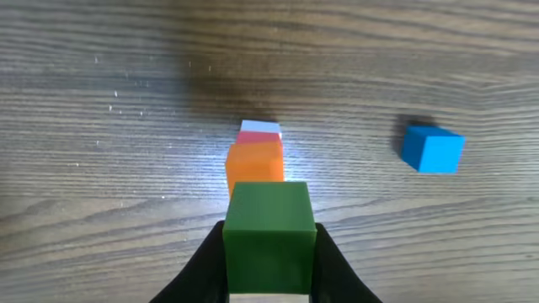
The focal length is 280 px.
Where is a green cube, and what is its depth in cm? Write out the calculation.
Pixel: (270, 228)
Edges: (223, 237), (315, 237)
Size in the image = 315 − 223 = 92 px
True size ≈ 2.7 cm
Distance from the camera = focal length × true size ÷ size in the image = 280 × 2.7 ÷ 92 = 8.2 cm
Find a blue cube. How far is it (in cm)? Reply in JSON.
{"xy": [433, 146], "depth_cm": 17.8}
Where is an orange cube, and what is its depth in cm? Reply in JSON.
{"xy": [255, 162], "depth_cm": 13.2}
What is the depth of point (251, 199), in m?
0.09
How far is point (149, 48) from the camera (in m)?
0.18
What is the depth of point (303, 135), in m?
0.20
